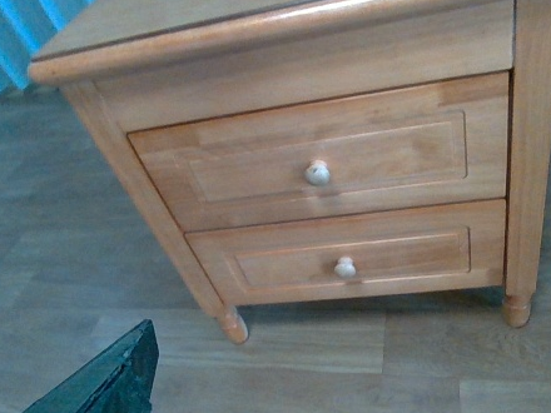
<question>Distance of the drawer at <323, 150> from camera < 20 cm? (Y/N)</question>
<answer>N.</answer>
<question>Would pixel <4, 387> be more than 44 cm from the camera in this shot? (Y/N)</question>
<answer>Y.</answer>
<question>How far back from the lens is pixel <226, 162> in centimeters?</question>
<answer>About 51.6 cm.</answer>
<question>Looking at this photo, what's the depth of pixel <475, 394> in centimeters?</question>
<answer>About 61.0 cm.</answer>
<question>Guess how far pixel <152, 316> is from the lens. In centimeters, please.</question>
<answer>About 88.9 cm.</answer>
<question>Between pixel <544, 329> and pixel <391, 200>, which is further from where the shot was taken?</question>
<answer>Pixel <544, 329>.</answer>
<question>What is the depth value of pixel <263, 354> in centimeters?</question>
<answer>About 75.6 cm.</answer>
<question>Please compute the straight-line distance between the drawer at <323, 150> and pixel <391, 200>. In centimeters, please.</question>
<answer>About 9.3 cm.</answer>
